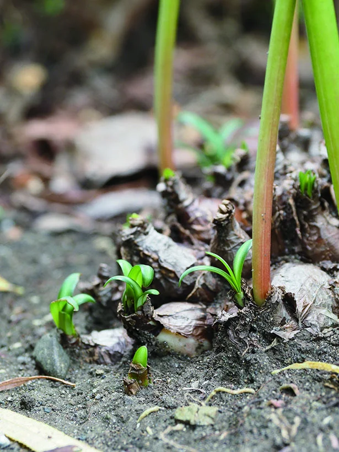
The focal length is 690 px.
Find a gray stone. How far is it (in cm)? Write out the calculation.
Pixel: (52, 355)
Edge pixels: (43, 335), (60, 377)
Apparent size = sqrt((60 - 43)**2 + (377 - 335)**2) = 45 px
Real size ~ 2.6 cm
Distance = focal length * real size / apparent size = 690 * 2.6 / 45 = 39.9 cm
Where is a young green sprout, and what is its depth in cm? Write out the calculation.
Pixel: (230, 273)
Edge pixels: (180, 278), (242, 268)
Apparent size = sqrt((242 - 180)**2 + (278 - 268)**2) = 63 px
Real size ~ 3.2 cm
Distance = focal length * real size / apparent size = 690 * 3.2 / 63 = 35.0 cm
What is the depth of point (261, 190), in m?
0.34
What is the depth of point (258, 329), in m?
0.35
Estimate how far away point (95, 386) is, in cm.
36.9
